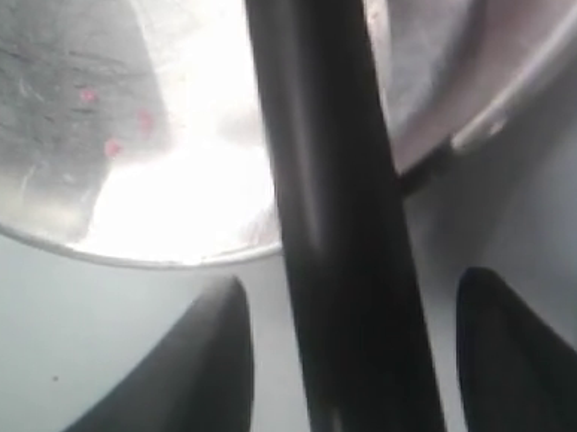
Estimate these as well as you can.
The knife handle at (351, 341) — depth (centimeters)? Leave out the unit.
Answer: 9.7
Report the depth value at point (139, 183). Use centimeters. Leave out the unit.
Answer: 15.4
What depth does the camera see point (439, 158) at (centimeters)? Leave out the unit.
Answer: 11.8
